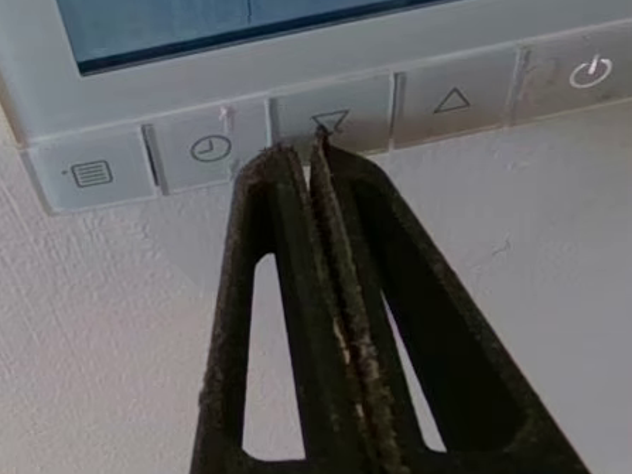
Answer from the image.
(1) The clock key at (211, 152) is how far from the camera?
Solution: Approximately 11.4 centimeters.
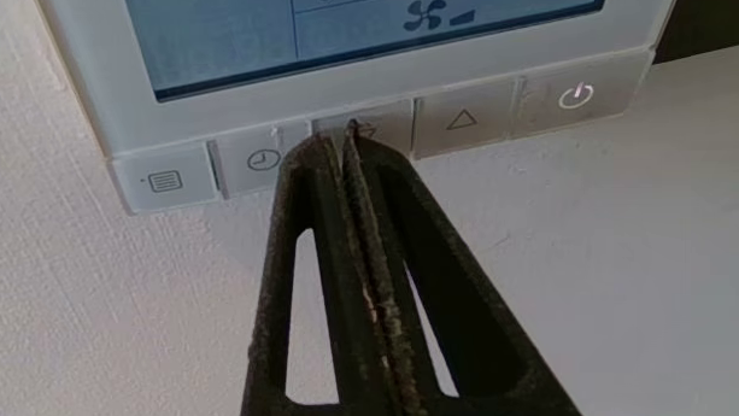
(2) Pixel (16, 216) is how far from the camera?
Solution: Approximately 15.2 centimeters.
